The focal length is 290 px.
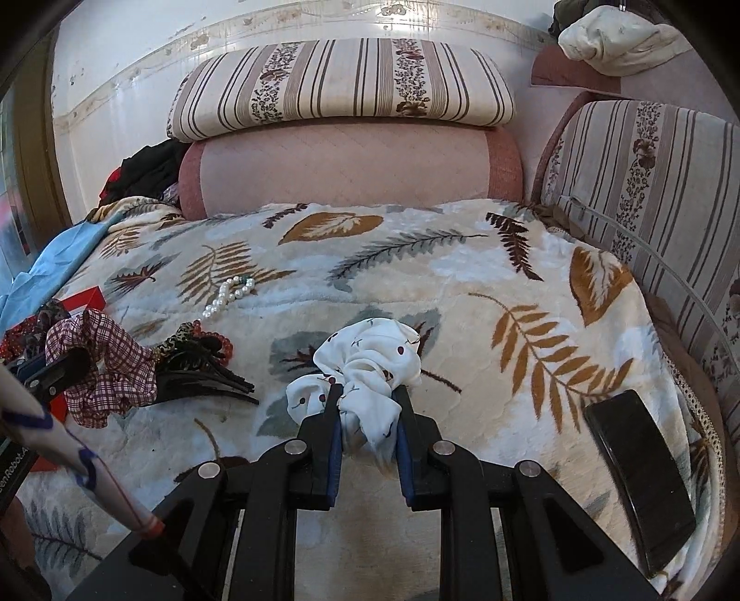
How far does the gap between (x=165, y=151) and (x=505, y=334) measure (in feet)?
3.040

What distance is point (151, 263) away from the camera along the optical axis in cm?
35.6

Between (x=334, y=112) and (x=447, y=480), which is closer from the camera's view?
(x=447, y=480)

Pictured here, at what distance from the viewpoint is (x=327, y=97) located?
1.308 ft

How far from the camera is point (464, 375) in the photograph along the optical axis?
20.5 cm

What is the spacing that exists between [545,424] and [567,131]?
1.972ft

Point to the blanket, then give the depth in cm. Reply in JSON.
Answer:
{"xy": [462, 287], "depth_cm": 28.3}

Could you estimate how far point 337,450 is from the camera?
0.082m

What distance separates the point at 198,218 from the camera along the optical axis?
55.1cm

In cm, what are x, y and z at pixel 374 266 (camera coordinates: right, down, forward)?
(1.1, -6.0, 32.4)

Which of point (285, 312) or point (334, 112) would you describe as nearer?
point (285, 312)

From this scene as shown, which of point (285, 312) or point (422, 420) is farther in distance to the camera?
point (285, 312)

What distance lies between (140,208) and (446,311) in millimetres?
749

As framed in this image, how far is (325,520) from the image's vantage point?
0.415ft

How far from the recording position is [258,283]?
30.1 cm

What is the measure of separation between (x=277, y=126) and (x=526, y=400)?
0.615 meters

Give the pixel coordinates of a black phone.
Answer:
[640, 476]

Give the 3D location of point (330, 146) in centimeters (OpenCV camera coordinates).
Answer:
(-6.7, -34.0, 48.5)

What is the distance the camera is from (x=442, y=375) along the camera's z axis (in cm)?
20.6

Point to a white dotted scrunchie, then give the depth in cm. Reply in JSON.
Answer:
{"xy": [370, 364], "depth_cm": 12.7}
